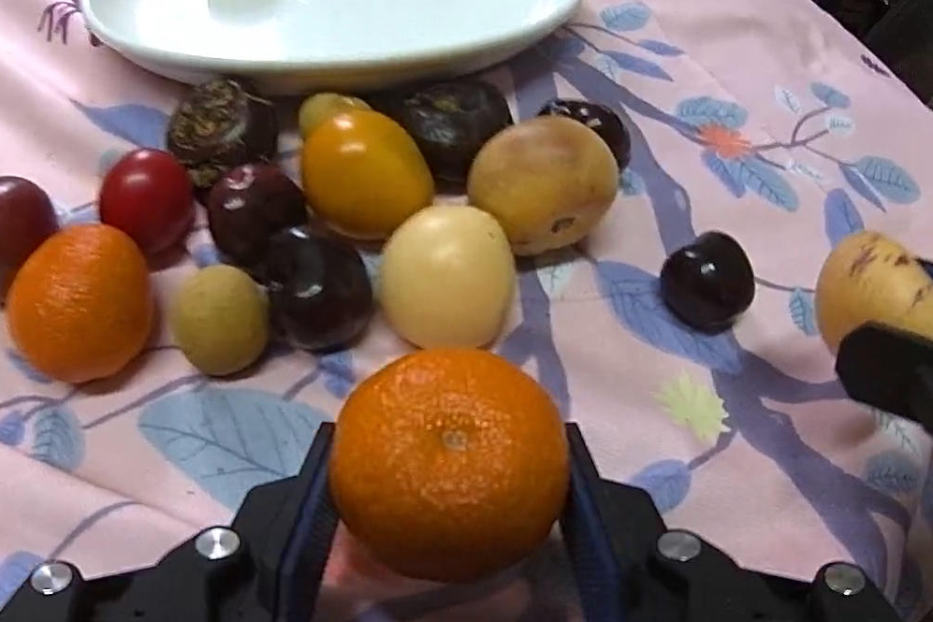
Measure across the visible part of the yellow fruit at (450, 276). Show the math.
Actual size ≈ 3.4 cm
Opposite edges: (380, 276), (515, 276)
Size in the image = 515 − 380 = 135 px
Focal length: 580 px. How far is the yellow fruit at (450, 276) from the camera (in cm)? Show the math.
Distance from the camera = focal length × actual size ÷ size in the image = 580 × 3.4 ÷ 135 = 14.6 cm
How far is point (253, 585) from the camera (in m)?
0.071
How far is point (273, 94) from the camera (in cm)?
19.4
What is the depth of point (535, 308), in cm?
17.3
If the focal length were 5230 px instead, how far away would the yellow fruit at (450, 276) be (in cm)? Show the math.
Distance from the camera = focal length × actual size ÷ size in the image = 5230 × 3.4 ÷ 135 = 131.7 cm
